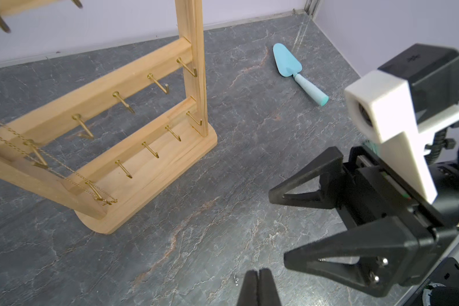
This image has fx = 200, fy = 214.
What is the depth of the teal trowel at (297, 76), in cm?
52.0
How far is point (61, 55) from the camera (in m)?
0.407
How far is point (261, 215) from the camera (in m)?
0.357
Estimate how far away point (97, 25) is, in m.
0.428
